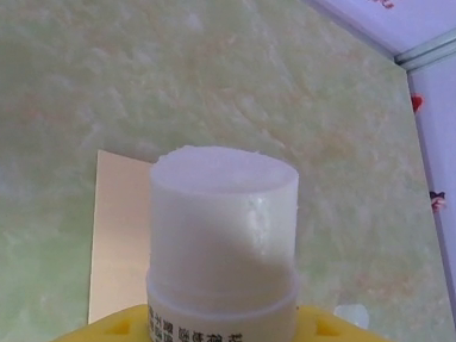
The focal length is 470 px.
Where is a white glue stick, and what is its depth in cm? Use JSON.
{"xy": [222, 255], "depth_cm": 6.7}
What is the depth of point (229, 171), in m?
0.07
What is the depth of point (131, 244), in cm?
33.5
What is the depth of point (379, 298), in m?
0.54
